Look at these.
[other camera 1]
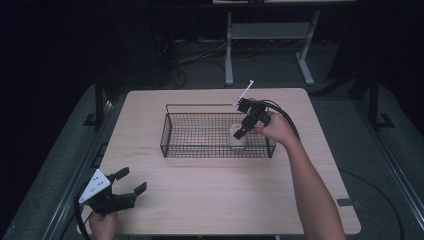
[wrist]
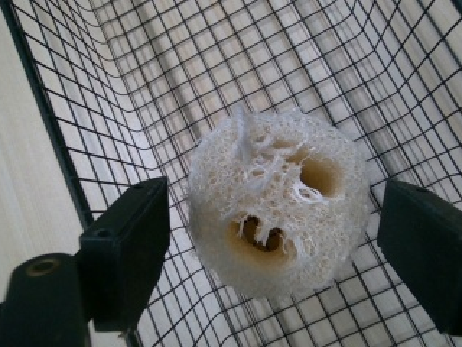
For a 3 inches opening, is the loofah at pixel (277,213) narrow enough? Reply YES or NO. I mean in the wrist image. YES.
